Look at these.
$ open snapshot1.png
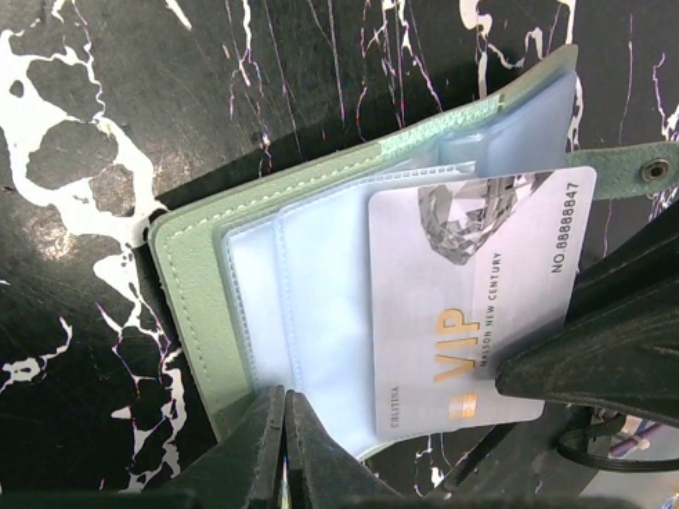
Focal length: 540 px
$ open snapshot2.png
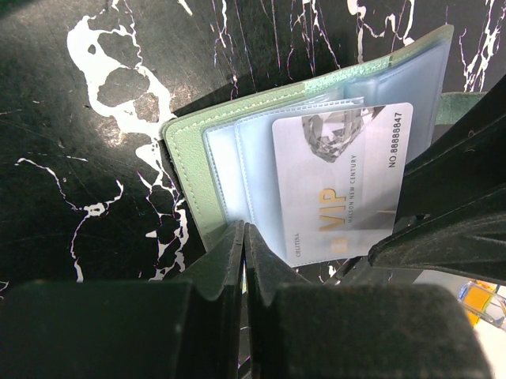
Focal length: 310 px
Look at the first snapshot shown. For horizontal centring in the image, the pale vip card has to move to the left.
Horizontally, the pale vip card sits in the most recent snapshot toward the right.
